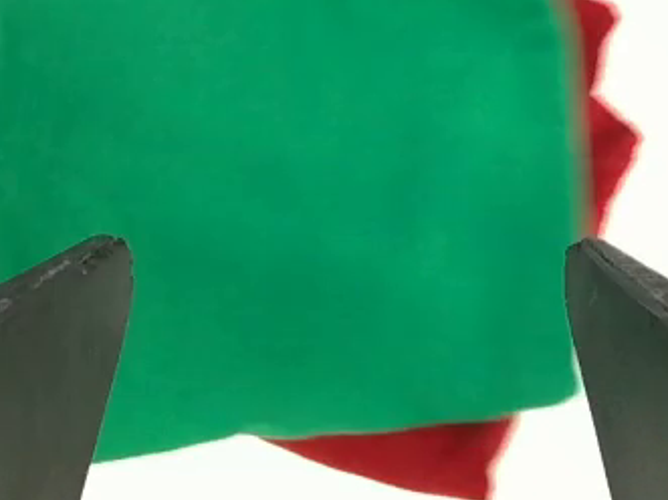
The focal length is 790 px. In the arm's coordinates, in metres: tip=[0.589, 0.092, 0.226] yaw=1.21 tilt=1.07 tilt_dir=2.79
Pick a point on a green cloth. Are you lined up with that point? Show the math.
Green cloth: at (315, 111)
Spot straight below the gripper: (368, 277)
Gap right in the picture ≈ -0.019 m
Gap up in the picture ≈ 0.061 m
Picture right, in the arm's axes = (cos(yaw), sin(yaw)) = (cos(1.21), sin(1.21)) = (0.353, 0.936)
Picture up, in the arm's axes = (-sin(yaw), cos(yaw)) = (-0.936, 0.353)
Move = gap right × picture right + gap up × picture up = -0.019 × (0.353, 0.936) + 0.061 × (-0.936, 0.353) = (-0.064, 0.004) m
Goal = tip + move = (0.589, 0.092) + (-0.064, 0.004) = (0.525, 0.096) m
Length of the move = √((-0.064)² + 0.004²) = 0.064 m
Lined up (within 0.02 m)? 0.064 ≥ 0.02, so no
